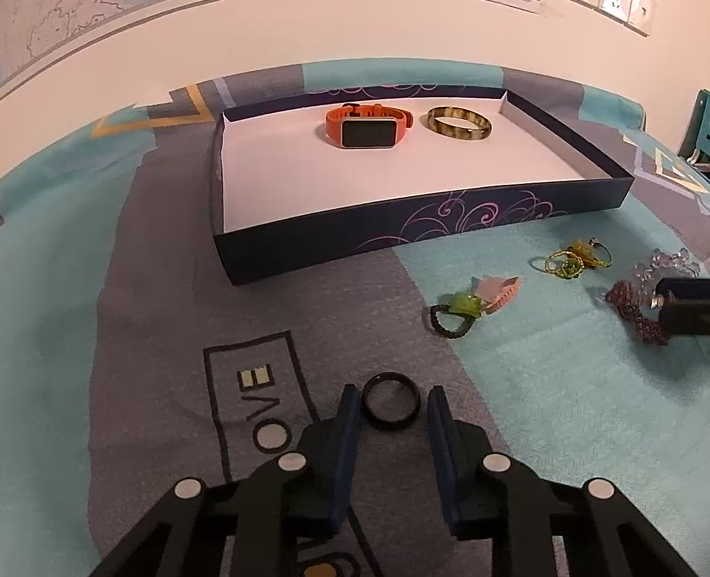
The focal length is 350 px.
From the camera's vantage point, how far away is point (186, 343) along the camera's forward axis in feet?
0.47

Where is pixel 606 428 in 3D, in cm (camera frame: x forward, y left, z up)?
(11.1, -10.6, -5.9)

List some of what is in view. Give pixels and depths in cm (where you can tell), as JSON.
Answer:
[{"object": "dark blue tray", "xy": [334, 238], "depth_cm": 16.5}, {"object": "tortoiseshell bangle", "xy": [459, 122]}, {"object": "black ring", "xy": [392, 401]}, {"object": "orange watch", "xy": [366, 126], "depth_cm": 23.9}]

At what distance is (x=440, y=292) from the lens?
162mm

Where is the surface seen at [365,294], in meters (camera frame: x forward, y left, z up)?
(0.162, -0.005, -0.003)

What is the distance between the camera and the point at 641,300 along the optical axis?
0.503 ft

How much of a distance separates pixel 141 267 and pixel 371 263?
13.3 centimetres

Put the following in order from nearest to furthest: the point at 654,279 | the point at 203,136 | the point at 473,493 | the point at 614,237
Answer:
the point at 473,493 → the point at 654,279 → the point at 614,237 → the point at 203,136

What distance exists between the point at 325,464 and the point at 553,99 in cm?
54.0

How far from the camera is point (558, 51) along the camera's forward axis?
35.5 centimetres

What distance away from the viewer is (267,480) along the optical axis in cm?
7.1

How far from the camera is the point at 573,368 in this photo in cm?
13.2

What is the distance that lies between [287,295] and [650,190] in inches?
14.26

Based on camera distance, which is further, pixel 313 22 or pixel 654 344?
pixel 313 22

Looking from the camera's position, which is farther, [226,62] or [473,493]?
[226,62]

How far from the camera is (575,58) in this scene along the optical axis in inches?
14.37

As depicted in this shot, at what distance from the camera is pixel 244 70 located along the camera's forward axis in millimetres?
307

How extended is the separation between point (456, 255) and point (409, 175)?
0.08m
